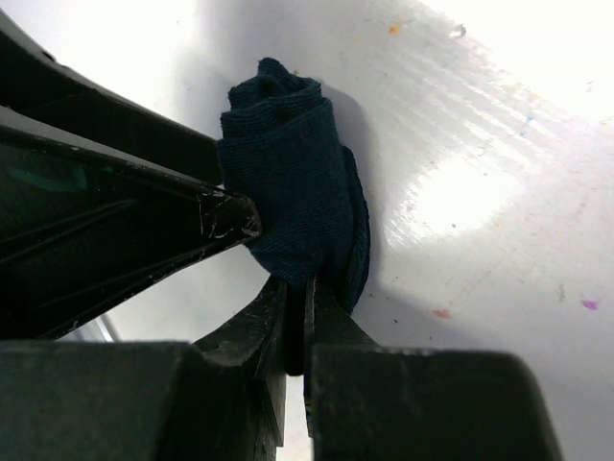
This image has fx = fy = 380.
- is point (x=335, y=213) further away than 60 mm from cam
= yes
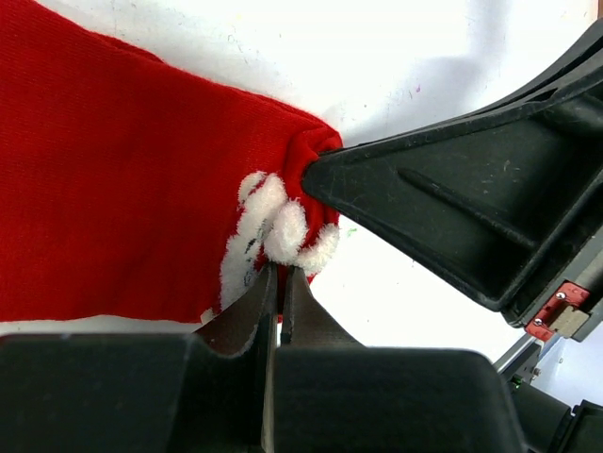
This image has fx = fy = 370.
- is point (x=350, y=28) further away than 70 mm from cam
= yes
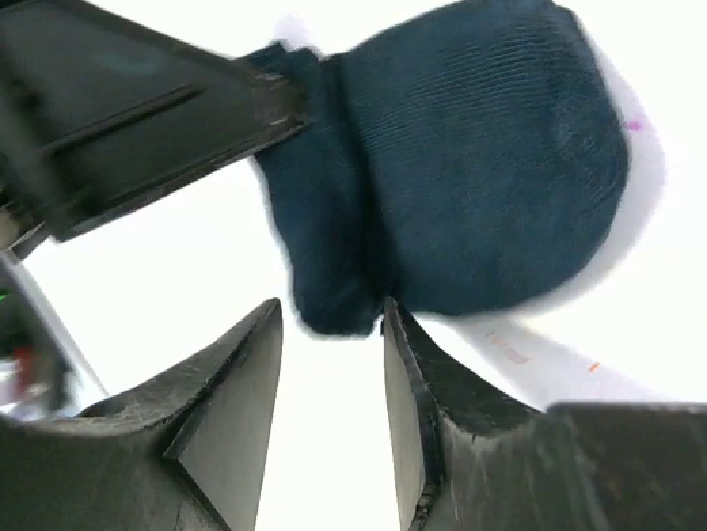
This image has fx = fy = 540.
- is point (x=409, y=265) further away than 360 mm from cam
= no
